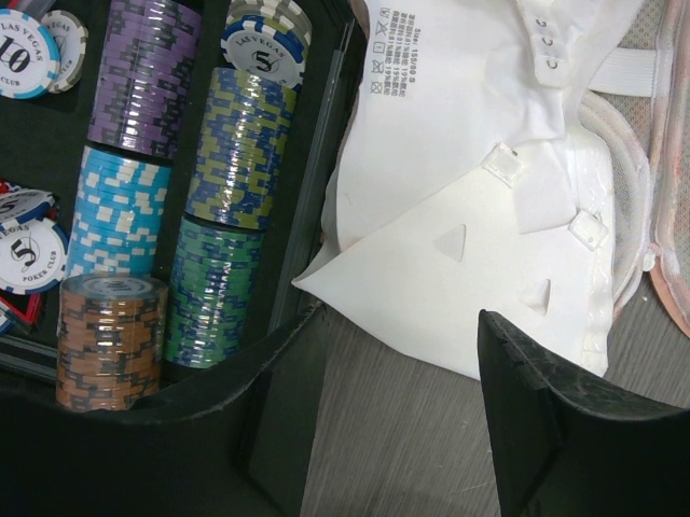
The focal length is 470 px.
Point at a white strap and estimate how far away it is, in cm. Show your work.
Location: (625, 75)
Opposite edges: (621, 94), (625, 48)
Apparent span = sqrt((625 - 621)^2 + (94 - 48)^2) = 46 px
Actual span: about 2.3 cm
Distance from the camera = focal length * actual span / apparent span = 470 * 2.3 / 46 = 23.5 cm
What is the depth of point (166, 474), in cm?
5.5
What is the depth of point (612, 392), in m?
0.081
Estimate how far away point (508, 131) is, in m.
0.225
